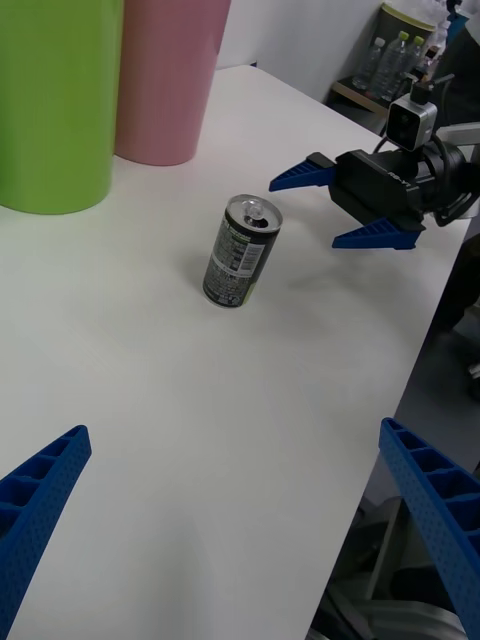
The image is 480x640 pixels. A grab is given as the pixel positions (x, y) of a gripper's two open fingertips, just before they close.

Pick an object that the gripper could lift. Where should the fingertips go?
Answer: [[208, 224], [281, 253]]

